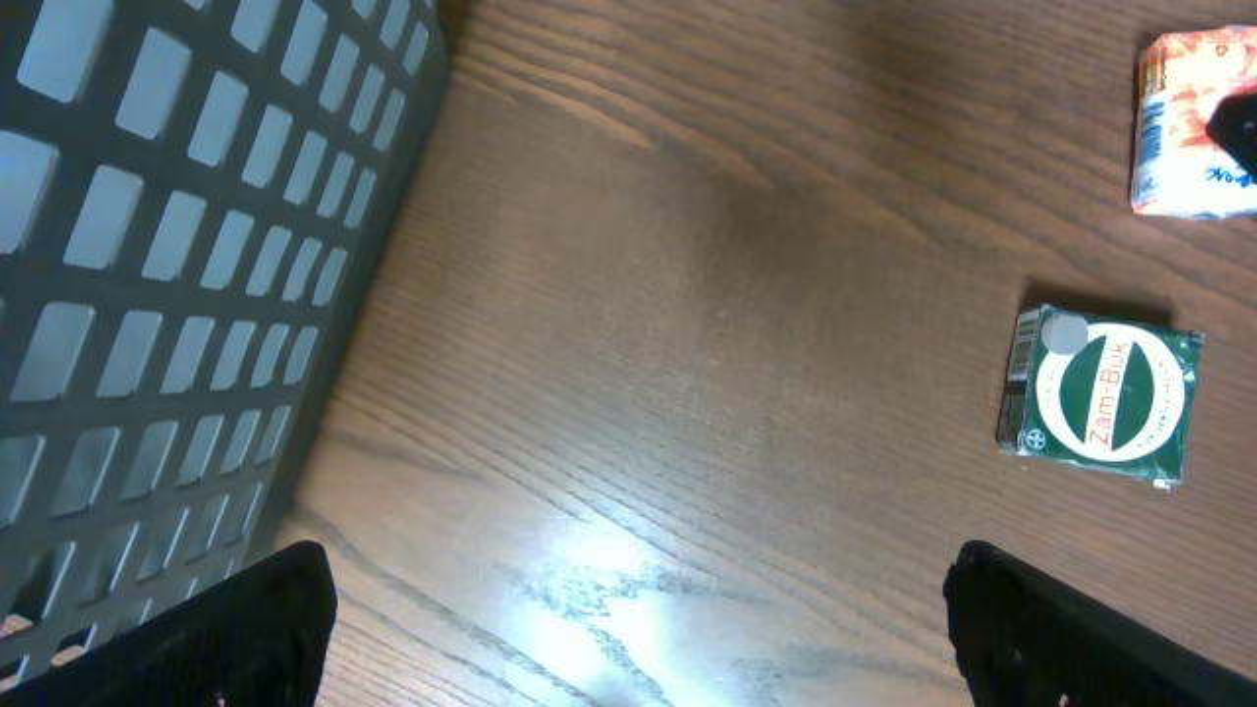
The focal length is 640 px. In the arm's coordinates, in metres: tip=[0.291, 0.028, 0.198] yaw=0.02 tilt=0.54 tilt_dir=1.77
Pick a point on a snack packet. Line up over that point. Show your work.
Snack packet: at (1199, 65)
Spot straight below the gripper: (676, 461)
Gap right in the image: about 0.210 m
Gap up in the image: about 0.165 m
Image right, in the arm's axes = (cos(yaw), sin(yaw)) = (cos(0.02), sin(0.02)) = (1.000, 0.020)
Image up, in the arm's axes = (-sin(yaw), cos(yaw)) = (-0.020, 1.000)
Move = gap right * image right + gap up * image up = 0.210 * (1.000, 0.020) + 0.165 * (-0.020, 1.000) = (0.207, 0.169) m
Target = tip + move = (0.291, 0.028) + (0.207, 0.169) = (0.498, 0.197) m
Length of the move = sqrt(0.207^2 + 0.169^2) = 0.267 m
Lined up already (within 0.02 m)? 0.267 >= 0.02, so no
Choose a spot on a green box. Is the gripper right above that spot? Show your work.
Green box: at (1102, 370)
Spot straight below the gripper: (676, 461)
Gap right in the image: about 0.174 m
Gap up in the image: about 0.043 m
Image right, in the arm's axes = (cos(yaw), sin(yaw)) = (cos(0.02), sin(0.02)) = (1.000, 0.020)
Image up, in the arm's axes = (-sin(yaw), cos(yaw)) = (-0.020, 1.000)
Move = gap right * image right + gap up * image up = 0.174 * (1.000, 0.020) + 0.043 * (-0.020, 1.000) = (0.173, 0.046) m
Target = tip + move = (0.291, 0.028) + (0.173, 0.046) = (0.464, 0.074) m
Length of the move = sqrt(0.173^2 + 0.046^2) = 0.179 m
Lined up (within 0.02 m)? 0.179 >= 0.02, so no
